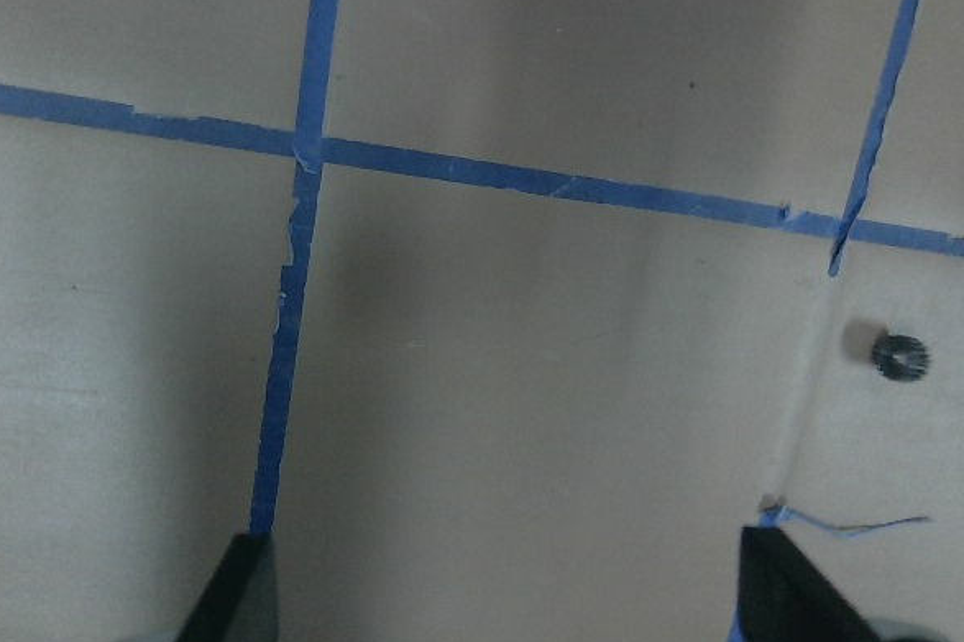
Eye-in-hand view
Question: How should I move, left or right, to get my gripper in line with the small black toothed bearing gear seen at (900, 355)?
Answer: Right for the small black toothed bearing gear seen at (900, 355).

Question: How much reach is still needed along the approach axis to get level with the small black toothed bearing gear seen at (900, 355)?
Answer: It's 20.4 cm.

